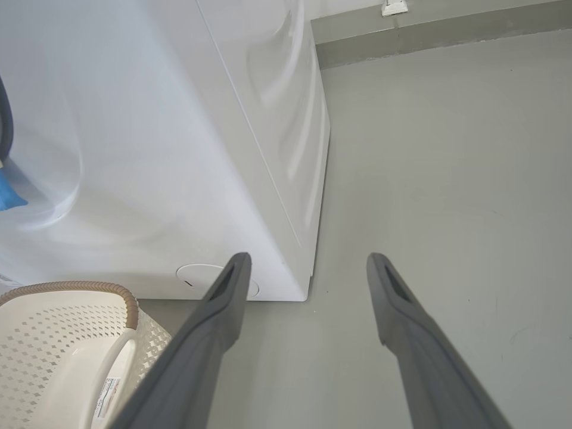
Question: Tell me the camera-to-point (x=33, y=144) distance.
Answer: 249 mm.

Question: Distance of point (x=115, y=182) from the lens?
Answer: 241 mm.

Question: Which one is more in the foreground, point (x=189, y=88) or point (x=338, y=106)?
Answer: Point (x=189, y=88).

